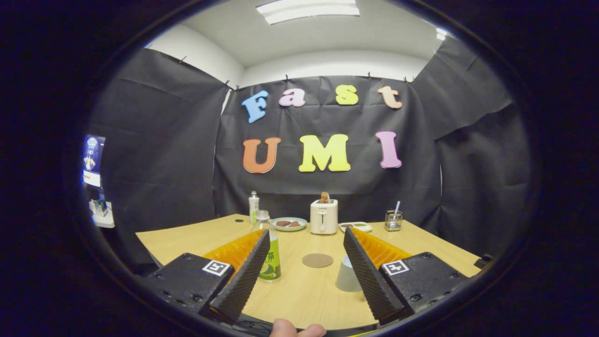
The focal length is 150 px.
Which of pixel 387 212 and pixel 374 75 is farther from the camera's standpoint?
pixel 374 75

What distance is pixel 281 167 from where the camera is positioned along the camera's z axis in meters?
1.058

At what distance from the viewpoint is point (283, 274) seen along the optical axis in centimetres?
30.2

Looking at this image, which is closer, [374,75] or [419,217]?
[419,217]

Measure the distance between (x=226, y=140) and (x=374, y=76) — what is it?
156.2cm

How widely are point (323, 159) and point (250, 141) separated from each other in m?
0.611

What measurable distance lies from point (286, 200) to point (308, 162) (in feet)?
1.087

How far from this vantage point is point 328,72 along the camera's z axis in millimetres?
1191

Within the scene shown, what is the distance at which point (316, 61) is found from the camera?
1.289 m

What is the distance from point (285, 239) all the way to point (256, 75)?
2001 millimetres

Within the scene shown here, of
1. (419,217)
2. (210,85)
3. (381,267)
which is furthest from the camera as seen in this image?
(210,85)

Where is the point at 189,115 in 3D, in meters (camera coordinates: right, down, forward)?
(-0.929, -0.522, 0.869)

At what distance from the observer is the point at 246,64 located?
1.525 meters

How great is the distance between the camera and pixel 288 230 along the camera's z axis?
26.93 inches

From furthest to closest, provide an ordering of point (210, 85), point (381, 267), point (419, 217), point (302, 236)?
point (210, 85) > point (419, 217) > point (302, 236) > point (381, 267)

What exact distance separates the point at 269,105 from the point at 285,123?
29.1cm

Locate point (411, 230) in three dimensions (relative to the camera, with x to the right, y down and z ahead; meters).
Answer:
(0.499, 0.316, 0.513)

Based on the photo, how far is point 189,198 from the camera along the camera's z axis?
858 millimetres

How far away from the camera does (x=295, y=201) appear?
0.990 meters

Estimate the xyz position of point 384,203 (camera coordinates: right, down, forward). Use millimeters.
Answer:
(529, 242, 871)

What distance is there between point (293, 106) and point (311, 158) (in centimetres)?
53.7

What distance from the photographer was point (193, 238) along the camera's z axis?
43.3 centimetres

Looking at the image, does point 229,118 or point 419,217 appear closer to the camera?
point 419,217
